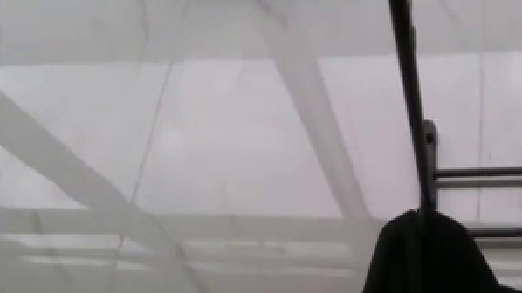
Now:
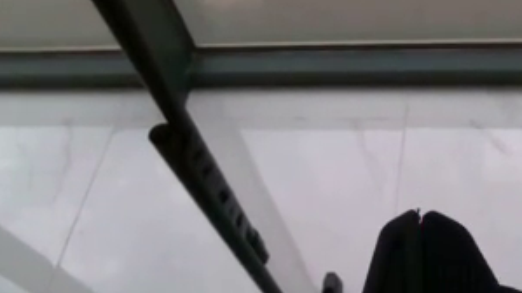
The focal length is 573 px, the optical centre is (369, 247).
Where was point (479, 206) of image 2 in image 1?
out of view
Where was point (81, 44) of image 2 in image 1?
out of view
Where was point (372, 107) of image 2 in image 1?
out of view
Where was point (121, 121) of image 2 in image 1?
out of view
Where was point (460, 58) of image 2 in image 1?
out of view
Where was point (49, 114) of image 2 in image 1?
out of view
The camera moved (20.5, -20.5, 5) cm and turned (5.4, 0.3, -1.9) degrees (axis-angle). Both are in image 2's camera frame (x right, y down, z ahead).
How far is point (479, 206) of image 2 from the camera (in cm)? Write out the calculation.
In image 1: out of view, so can't triangulate
Depth by eye ≈ 128.2 cm
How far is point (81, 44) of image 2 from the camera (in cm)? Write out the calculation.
In image 1: out of view, so can't triangulate
Depth by eye ≈ 153.7 cm
